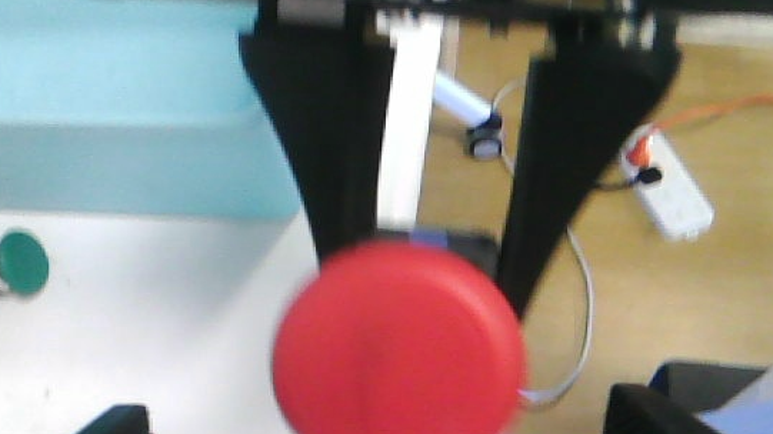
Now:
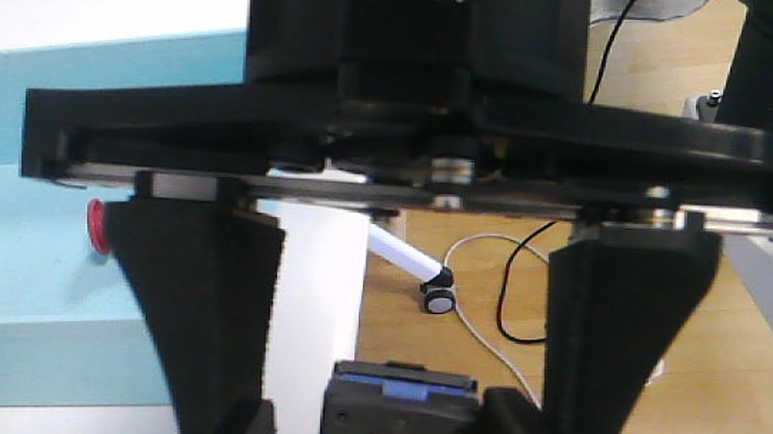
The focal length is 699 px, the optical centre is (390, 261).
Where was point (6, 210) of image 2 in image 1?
[52, 17]
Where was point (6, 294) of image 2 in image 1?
[60, 103]
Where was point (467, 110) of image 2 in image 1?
moved
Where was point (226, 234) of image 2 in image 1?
moved
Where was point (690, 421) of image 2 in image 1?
[733, 273]
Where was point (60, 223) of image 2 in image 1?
[109, 31]
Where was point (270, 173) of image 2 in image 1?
moved
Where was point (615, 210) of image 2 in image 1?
moved
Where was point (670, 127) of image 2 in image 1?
moved
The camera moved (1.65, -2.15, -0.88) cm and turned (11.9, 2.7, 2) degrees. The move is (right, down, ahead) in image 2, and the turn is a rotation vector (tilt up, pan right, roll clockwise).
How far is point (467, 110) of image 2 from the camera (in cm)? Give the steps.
Same point in image 1: it moved, so can't triangulate
Depth ≈ 10.3 cm
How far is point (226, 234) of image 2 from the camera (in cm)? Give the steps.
Same point in image 1: it moved, so can't triangulate
Depth ≈ 13.3 cm
